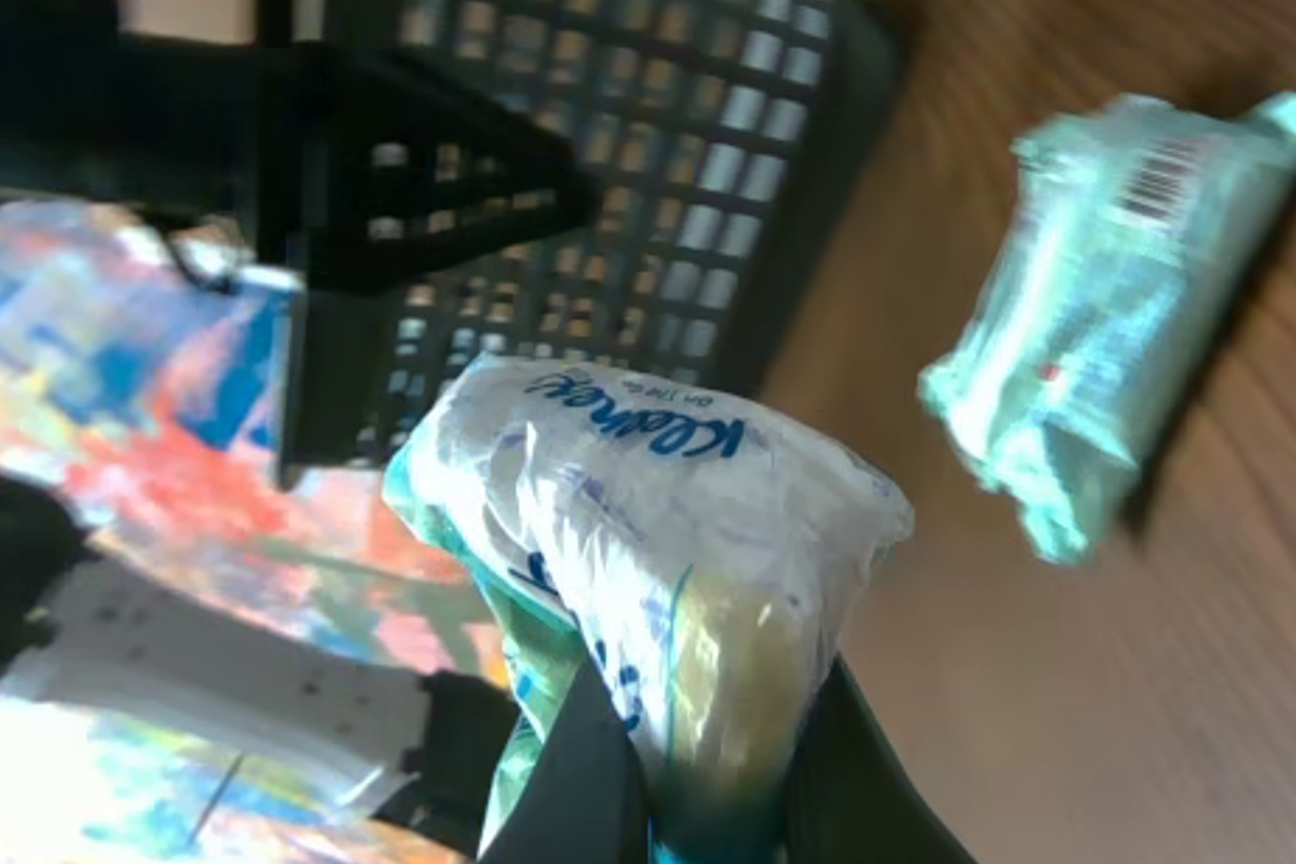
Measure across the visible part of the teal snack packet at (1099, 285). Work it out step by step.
Real span: about 5.6 cm
Edge pixels: (1008, 236), (1207, 345)
Span in the image = sqrt((1207 - 1008)^2 + (345 - 236)^2) = 227 px
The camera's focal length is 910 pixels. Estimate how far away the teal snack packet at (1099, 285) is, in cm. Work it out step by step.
Depth = focal length * real span / span in the image = 910 * 5.6 / 227 = 22.4 cm
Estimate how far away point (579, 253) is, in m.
0.499
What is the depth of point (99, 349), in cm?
106.8
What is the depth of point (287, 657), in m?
0.492
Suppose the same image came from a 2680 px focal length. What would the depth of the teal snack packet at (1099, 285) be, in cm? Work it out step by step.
Depth = focal length * real span / span in the image = 2680 * 5.6 / 227 = 66.1 cm
